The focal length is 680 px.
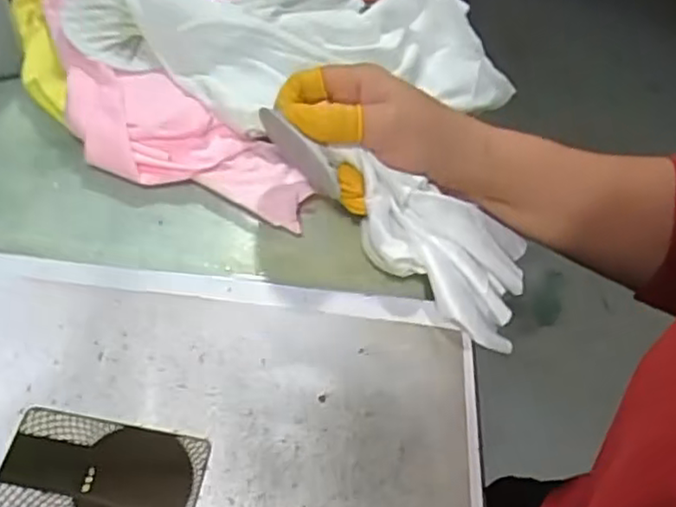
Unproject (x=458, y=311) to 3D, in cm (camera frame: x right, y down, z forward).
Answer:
(6.2, 3.0, 35.1)

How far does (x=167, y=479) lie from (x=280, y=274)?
0.12 metres

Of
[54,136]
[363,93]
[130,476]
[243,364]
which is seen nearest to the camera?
[130,476]

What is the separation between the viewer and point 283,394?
0.32m

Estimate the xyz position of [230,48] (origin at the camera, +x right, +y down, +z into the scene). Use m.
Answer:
(-0.068, -0.131, 0.433)

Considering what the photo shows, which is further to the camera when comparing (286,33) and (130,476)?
(286,33)

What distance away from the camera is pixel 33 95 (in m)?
0.43

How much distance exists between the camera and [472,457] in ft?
1.03

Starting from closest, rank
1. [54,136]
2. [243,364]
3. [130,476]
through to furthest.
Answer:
1. [130,476]
2. [243,364]
3. [54,136]

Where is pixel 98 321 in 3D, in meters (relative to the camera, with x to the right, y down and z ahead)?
(-0.121, 0.034, 0.338)

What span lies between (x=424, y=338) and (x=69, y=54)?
0.928 feet

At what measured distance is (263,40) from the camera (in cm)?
44.1

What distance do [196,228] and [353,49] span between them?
0.17 m

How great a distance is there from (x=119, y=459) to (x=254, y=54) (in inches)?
10.41

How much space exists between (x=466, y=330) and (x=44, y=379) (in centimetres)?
20.9

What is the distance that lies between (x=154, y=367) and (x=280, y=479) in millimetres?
83

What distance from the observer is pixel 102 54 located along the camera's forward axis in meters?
0.42

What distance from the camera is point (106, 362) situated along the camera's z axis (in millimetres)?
325

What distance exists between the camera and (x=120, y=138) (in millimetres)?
399

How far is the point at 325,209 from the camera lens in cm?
40.6

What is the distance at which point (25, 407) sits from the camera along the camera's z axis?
306mm

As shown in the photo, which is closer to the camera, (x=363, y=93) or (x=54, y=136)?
(x=363, y=93)

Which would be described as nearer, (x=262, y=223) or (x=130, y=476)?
(x=130, y=476)
